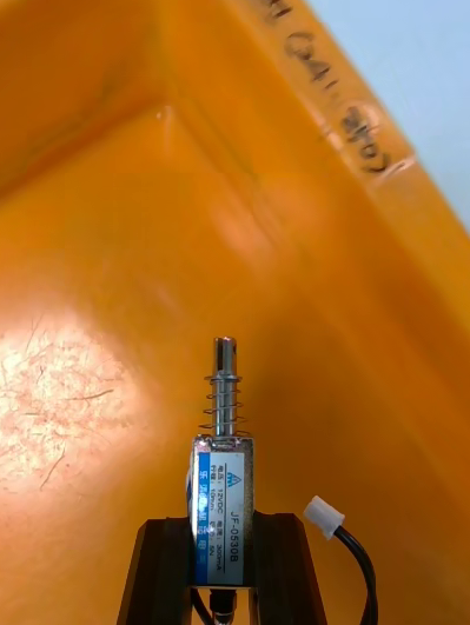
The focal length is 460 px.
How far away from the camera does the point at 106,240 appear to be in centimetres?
16.4

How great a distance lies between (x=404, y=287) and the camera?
0.12 m

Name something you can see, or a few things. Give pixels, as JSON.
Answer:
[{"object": "black lead", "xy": [371, 590]}]

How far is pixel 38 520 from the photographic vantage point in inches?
5.97

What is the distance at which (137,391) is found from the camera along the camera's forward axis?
6.30 inches

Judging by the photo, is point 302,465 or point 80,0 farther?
point 302,465

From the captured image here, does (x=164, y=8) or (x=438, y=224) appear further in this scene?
(x=164, y=8)

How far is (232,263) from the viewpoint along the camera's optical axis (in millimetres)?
169

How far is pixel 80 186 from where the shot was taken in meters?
0.16

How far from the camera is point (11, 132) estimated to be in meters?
0.14

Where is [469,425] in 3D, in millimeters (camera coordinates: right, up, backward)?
(67, -32, -133)

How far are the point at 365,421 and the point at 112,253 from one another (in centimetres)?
11.0

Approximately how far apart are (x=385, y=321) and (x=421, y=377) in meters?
0.02

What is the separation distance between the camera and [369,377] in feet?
0.56

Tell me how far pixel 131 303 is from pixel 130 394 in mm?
32

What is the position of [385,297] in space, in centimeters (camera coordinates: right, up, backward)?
(4.1, 0.4, -12.8)

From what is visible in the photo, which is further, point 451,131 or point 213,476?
point 451,131

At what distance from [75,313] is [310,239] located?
0.08m
